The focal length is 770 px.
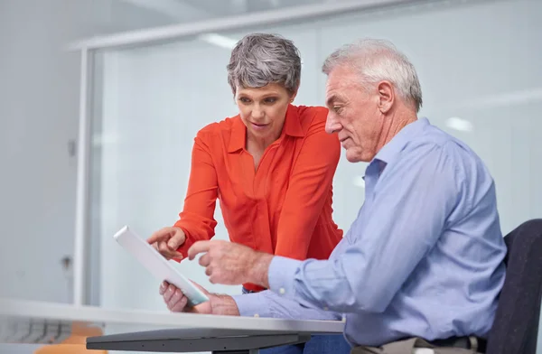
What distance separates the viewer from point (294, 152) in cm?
233

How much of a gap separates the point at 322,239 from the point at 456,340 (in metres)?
0.84

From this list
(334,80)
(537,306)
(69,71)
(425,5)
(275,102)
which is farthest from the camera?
(69,71)

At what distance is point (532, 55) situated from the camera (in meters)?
3.98

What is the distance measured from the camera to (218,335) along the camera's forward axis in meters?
1.56

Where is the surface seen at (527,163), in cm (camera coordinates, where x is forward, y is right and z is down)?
(392, 130, -7)

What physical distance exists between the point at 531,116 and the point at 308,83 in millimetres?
1299

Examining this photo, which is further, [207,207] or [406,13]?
[406,13]

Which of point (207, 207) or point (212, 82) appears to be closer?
point (207, 207)

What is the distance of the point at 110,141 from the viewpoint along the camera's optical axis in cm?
524

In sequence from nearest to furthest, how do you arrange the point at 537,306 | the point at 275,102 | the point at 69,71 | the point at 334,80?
1. the point at 537,306
2. the point at 334,80
3. the point at 275,102
4. the point at 69,71

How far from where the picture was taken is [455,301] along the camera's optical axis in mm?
1554

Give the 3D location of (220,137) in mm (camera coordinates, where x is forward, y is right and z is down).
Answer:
(2391, -155, -121)

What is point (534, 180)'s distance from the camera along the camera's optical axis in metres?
3.90

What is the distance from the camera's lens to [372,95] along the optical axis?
5.98 feet

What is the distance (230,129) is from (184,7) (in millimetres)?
2981

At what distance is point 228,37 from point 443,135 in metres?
3.50

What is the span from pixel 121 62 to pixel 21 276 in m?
1.60

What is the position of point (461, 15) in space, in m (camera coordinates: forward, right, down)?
(4.19, 1.03, -0.87)

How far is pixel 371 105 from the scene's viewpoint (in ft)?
5.99

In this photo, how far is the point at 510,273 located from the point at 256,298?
655 millimetres

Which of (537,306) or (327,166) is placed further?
(327,166)

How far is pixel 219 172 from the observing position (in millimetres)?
2363
